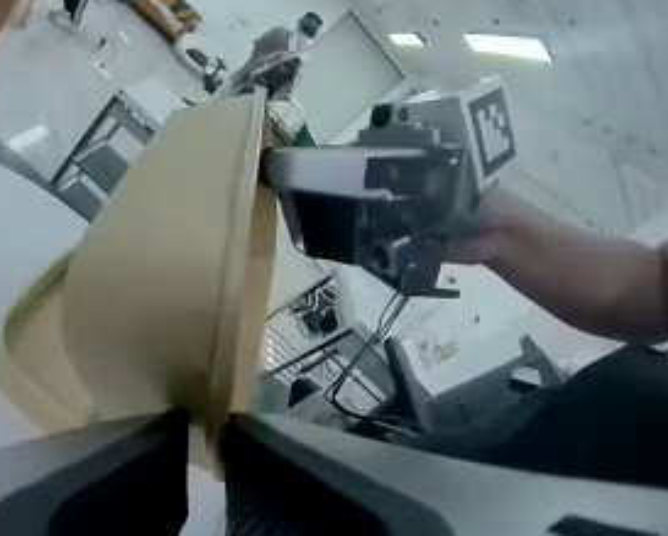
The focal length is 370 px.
Not the pixel distance, the real one: how far is the point at [446, 253] from the point at [86, 52] in m?
Looks like 3.50 m.
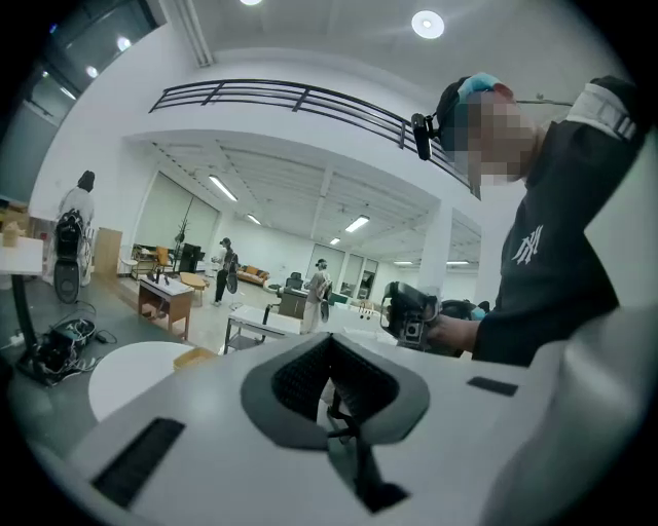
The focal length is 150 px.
Not the pixel distance, the real one: how far is the point at [285, 260] from the point at [337, 119] in m?
Looks like 4.59 m.
